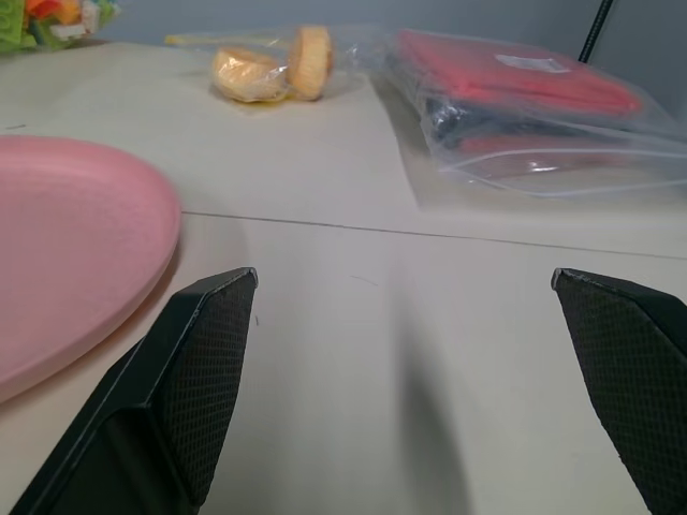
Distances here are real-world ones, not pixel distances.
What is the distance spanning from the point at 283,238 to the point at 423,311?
0.292 feet

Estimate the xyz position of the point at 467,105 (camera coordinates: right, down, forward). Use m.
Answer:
(0.093, -0.109, 0.304)

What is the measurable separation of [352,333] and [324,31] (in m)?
0.355

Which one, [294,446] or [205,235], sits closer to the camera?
[294,446]

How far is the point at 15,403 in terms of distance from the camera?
136 mm

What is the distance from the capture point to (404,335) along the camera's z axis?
0.189m

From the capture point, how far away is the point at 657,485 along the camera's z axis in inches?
2.58

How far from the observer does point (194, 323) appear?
6.8 centimetres

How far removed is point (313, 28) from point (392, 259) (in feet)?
0.993

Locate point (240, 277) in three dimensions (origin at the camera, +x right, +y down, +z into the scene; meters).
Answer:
(-0.021, 0.004, 0.090)

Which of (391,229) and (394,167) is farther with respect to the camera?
(394,167)

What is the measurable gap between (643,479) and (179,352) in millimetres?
77

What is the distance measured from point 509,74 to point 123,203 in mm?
311

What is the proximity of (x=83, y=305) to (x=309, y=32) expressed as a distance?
35.5cm

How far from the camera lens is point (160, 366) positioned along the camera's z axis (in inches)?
2.37

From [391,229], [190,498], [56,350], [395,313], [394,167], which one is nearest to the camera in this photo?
[190,498]

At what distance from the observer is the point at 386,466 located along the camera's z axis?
0.139m

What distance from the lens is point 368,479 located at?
135mm

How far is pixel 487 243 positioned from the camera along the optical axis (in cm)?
26.7

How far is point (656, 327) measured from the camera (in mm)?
67

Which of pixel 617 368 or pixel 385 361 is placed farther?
pixel 385 361

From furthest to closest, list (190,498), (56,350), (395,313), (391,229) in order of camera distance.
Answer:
1. (391,229)
2. (395,313)
3. (56,350)
4. (190,498)

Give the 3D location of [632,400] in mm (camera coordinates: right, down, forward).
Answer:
(51, 25, 72)
